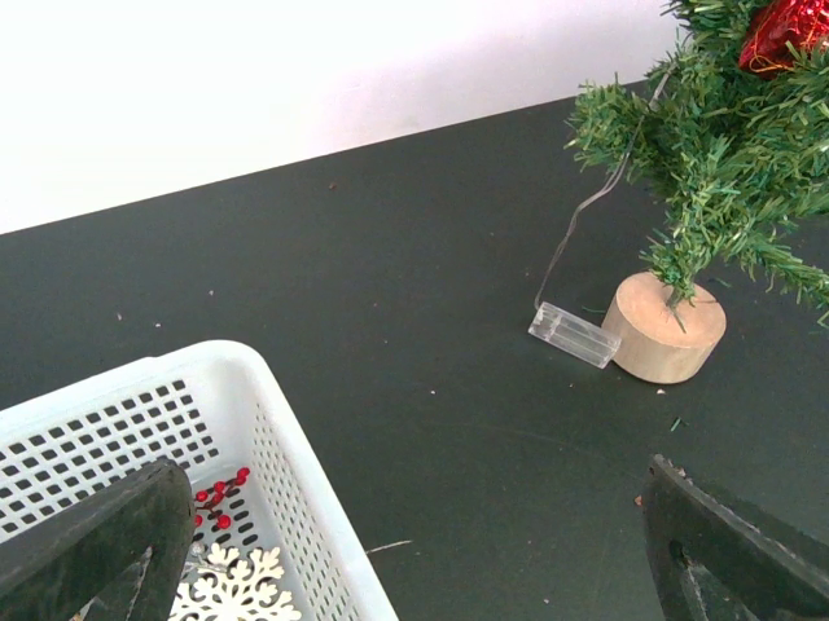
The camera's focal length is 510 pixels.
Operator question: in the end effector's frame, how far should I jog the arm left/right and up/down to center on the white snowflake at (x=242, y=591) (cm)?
Go 11.5 cm left and 23.0 cm down.
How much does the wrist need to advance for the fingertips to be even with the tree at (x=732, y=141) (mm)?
The tree at (x=732, y=141) is 249 mm ahead.
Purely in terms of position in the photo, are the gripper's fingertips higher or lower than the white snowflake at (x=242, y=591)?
In the photo, the gripper's fingertips appear higher than the white snowflake at (x=242, y=591).
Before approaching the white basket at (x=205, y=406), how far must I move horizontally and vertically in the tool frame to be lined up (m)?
The gripper should go 0.149 m left and 0.136 m down.
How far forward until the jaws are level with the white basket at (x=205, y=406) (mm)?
Close to 211 mm.
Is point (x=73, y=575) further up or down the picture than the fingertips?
Point (x=73, y=575) is further down in the picture.
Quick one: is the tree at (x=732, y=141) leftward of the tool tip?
No.
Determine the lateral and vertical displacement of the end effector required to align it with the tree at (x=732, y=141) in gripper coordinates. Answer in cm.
Aligning the claw with the tree at (x=732, y=141) in gripper coordinates takes 18.7 cm right and 3.5 cm up.
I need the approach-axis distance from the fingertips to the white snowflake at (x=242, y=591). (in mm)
The white snowflake at (x=242, y=591) is 140 mm ahead.
